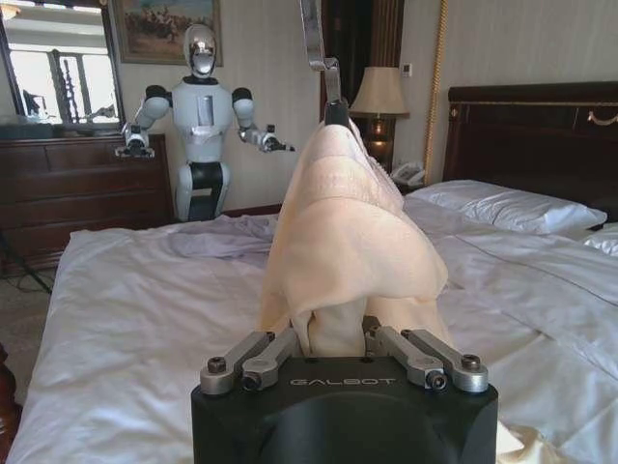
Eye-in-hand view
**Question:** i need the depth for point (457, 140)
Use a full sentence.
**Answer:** The z-distance from the camera to point (457, 140) is 91.2 in.

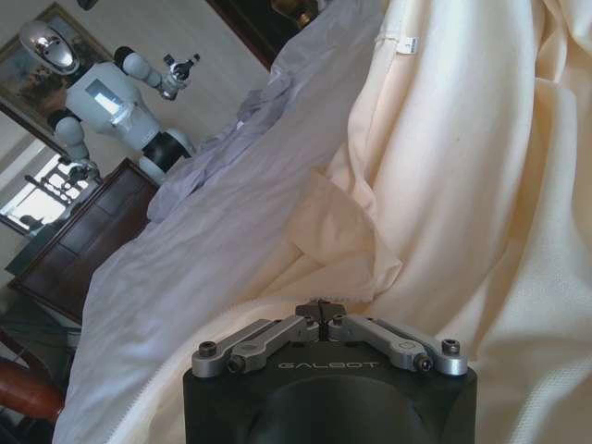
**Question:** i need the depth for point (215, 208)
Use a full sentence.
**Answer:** The z-distance from the camera to point (215, 208) is 27.9 in.

